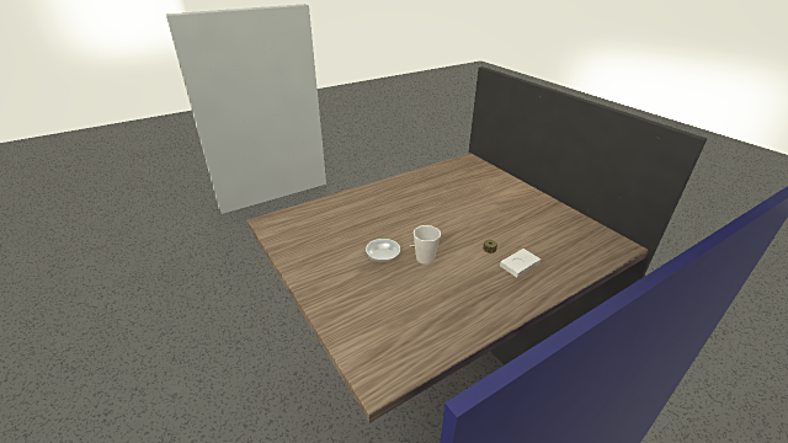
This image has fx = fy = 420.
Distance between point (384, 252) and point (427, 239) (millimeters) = 126 millimeters
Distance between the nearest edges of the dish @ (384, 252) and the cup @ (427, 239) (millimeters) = 41 millimeters
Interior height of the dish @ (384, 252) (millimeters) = 22 millimeters
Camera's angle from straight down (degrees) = 56 degrees
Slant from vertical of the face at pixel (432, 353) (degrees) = 90 degrees
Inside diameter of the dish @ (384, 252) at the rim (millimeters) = 89 millimeters
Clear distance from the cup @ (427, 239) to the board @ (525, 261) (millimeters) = 172 millimeters
